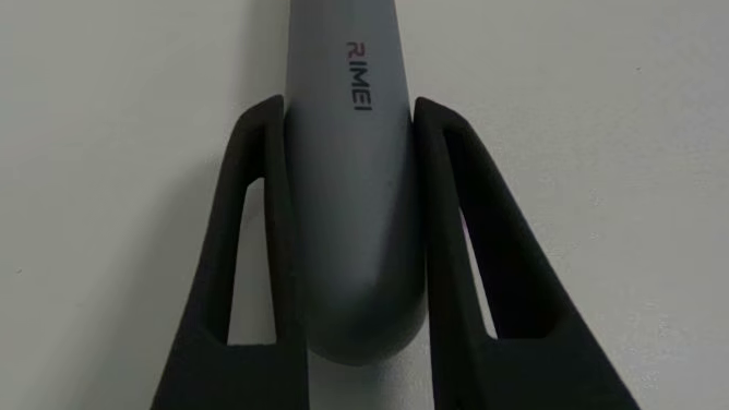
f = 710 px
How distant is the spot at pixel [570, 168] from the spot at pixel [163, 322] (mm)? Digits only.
90
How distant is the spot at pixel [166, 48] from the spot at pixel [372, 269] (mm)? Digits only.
82
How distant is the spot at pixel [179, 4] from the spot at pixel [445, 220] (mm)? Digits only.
96
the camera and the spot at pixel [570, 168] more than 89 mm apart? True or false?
true
